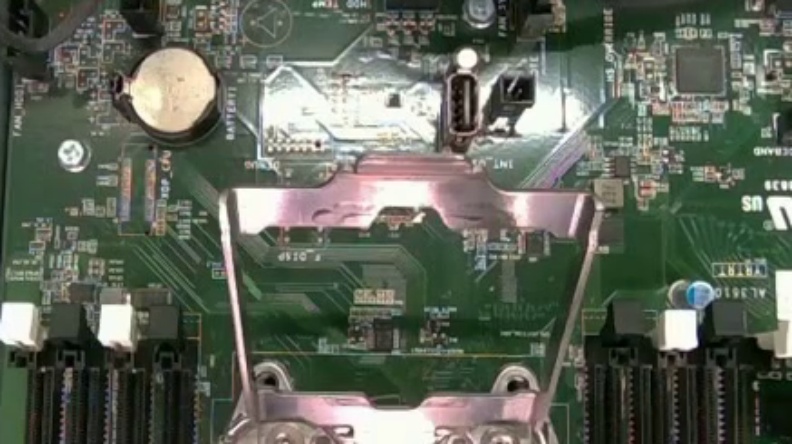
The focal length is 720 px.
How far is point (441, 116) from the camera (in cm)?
16.8
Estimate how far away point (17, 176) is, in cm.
16.8
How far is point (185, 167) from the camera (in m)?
0.168
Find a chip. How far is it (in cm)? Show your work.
Location: (700, 66)
Edge pixels: (675, 70), (725, 70)
Span in the image = 725 - 675 = 50 px
Real span ~ 1.2 cm
Depth = focal length * real span / span in the image = 720 * 1.2 / 50 = 17.3 cm
